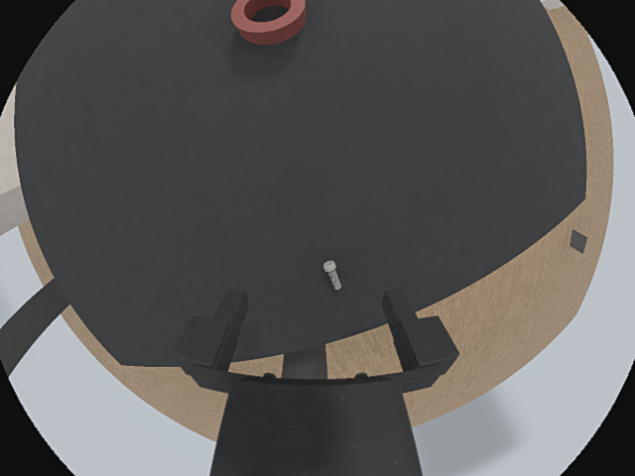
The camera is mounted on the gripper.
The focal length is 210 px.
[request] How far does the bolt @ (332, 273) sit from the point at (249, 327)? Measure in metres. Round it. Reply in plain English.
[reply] I'd say 0.11 meters.
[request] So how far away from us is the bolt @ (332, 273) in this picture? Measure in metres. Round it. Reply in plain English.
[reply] Roughly 0.16 meters from the viewpoint.
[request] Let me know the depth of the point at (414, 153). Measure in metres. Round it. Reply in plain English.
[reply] Roughly 0.14 meters.
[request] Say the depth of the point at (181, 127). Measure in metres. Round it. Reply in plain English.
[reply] Close to 0.12 meters.
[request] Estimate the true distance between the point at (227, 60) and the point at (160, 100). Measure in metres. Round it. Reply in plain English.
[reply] Straight line: 0.06 meters.
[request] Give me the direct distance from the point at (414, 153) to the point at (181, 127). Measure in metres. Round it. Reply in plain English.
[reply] Just about 0.18 meters.
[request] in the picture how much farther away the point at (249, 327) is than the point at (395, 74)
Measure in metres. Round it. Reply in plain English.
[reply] The point at (249, 327) is farther by 0.08 meters.
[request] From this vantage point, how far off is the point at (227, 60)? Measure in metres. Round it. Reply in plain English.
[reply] The camera is 0.10 meters from the point at (227, 60).
